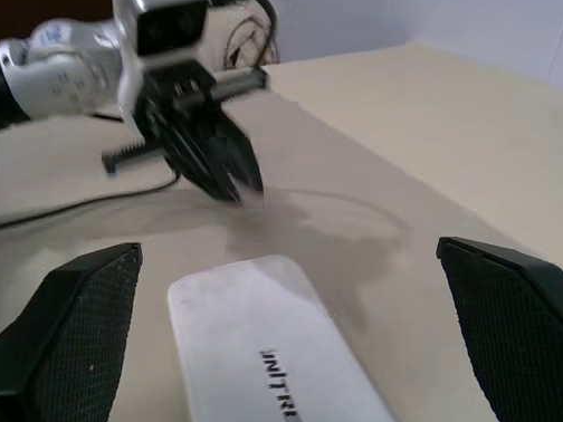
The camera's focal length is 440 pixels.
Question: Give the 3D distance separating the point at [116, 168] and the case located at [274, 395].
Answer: 16.2 centimeters

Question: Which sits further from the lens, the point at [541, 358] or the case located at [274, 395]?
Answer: the case located at [274, 395]

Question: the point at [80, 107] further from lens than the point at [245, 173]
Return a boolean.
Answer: true

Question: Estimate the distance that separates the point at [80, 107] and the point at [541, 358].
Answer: 33.9 centimeters

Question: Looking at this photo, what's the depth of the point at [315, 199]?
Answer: 42.0 centimeters

